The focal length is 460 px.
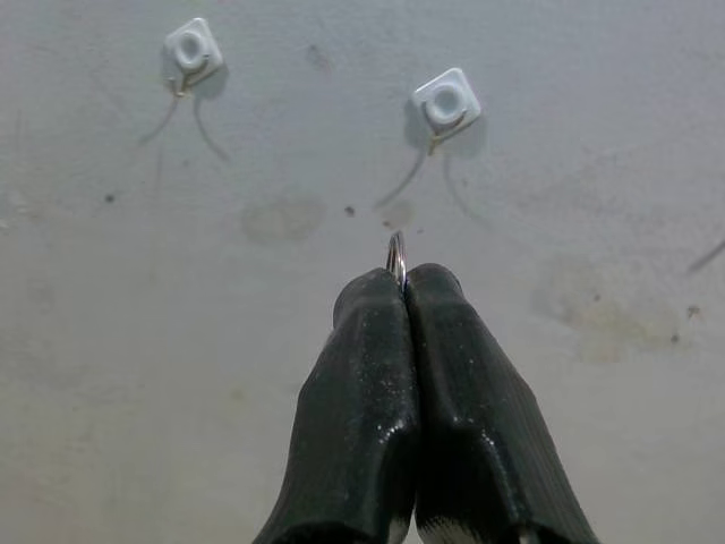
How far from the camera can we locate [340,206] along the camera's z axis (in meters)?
0.395

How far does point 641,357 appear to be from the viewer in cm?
36.6

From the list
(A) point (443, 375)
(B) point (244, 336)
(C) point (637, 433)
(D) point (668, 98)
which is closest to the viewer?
(A) point (443, 375)

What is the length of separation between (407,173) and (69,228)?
14.11 inches

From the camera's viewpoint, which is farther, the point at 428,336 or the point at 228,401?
the point at 228,401

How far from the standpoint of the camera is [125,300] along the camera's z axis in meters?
0.480

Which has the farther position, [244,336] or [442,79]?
[244,336]

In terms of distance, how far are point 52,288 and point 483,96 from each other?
0.485 meters

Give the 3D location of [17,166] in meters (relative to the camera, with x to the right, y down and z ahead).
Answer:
(-0.357, -0.105, 0.475)

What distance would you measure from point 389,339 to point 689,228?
1.183 ft

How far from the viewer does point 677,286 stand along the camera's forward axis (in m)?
0.346

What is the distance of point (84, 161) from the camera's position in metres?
0.451

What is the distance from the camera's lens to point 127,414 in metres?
0.519

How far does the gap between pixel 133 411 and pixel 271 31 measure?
42.7cm

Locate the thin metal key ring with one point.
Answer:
(394, 251)

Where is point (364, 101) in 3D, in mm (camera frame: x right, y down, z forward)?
(3, -134, 370)

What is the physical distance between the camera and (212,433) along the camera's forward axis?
1.619 ft

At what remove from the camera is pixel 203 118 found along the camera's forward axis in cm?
40.7
